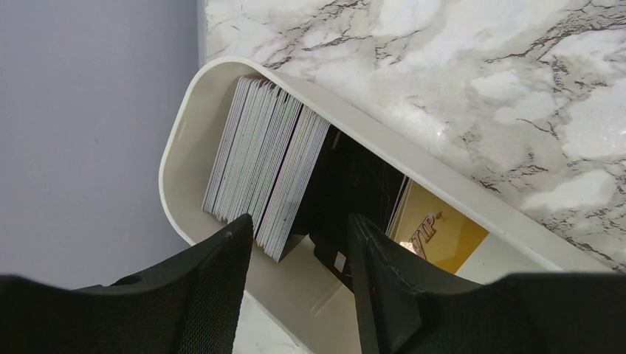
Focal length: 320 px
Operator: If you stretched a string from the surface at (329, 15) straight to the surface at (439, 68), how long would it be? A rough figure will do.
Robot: Roughly 8 cm.
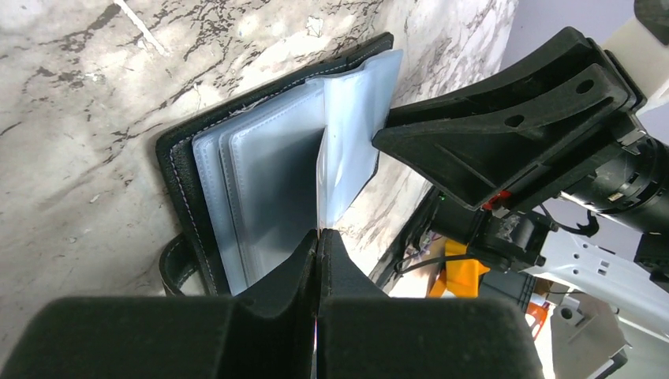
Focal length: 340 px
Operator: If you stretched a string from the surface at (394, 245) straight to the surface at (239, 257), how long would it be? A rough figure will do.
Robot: Roughly 29 cm.
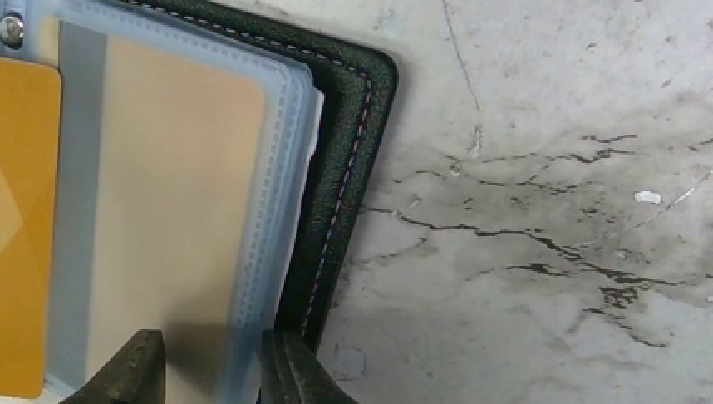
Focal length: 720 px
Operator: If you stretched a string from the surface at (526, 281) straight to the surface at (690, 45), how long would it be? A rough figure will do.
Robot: Roughly 5 cm.
